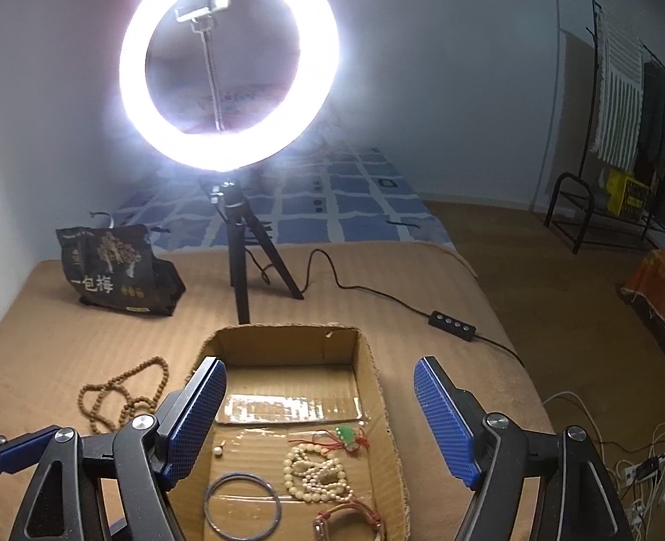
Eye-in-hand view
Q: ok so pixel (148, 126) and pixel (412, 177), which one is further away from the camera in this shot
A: Pixel (412, 177) lies farther out.
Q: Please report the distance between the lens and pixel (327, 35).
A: Its depth is about 210 millimeters.
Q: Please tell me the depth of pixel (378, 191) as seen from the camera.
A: 899 millimeters from the camera.
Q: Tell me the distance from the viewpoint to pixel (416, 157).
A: That's 1562 millimeters.
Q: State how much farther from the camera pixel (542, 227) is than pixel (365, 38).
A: That's about 344 millimeters.
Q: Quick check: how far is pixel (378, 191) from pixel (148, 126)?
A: My estimate is 720 millimeters.
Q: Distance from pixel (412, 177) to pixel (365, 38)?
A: They're about 827 millimeters apart.
